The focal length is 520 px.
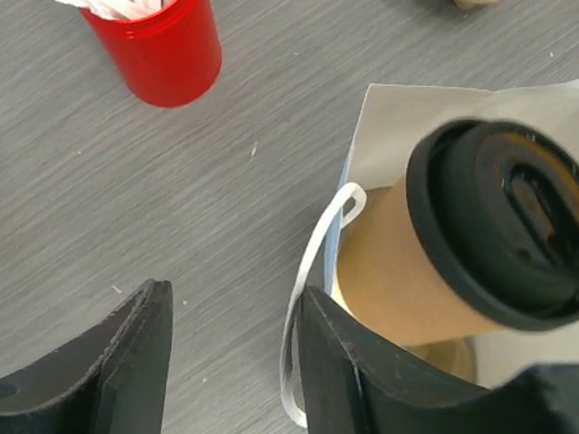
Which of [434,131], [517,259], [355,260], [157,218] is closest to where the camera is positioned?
[517,259]

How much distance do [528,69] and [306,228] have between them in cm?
27.1

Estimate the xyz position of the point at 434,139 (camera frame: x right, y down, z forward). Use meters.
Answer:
(0.055, -0.029, 0.203)

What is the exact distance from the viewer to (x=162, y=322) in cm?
12.7

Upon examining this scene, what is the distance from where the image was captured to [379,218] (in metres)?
0.218

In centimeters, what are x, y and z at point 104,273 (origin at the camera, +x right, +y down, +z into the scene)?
(-17.8, 5.5, 48.5)

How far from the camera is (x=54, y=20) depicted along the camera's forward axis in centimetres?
53.8

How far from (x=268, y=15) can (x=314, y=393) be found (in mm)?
497

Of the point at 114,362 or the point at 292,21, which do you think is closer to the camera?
the point at 114,362

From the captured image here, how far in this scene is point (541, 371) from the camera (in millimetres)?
36

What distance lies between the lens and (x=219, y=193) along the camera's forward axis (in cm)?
50.2

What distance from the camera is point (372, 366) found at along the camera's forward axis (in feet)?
0.281

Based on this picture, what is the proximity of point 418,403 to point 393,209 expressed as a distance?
146 millimetres

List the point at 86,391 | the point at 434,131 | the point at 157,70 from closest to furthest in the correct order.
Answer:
the point at 86,391, the point at 434,131, the point at 157,70

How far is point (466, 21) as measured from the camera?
0.542 meters

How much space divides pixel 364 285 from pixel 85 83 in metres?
0.418

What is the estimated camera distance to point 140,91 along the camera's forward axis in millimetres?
496

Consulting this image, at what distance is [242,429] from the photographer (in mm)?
458

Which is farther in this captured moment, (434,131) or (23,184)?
(23,184)

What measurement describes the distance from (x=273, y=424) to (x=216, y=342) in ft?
0.291

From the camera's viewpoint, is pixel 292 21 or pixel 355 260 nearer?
pixel 355 260

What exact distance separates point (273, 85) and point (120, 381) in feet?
1.551

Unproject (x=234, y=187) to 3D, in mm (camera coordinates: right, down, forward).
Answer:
(-55, -28, 504)
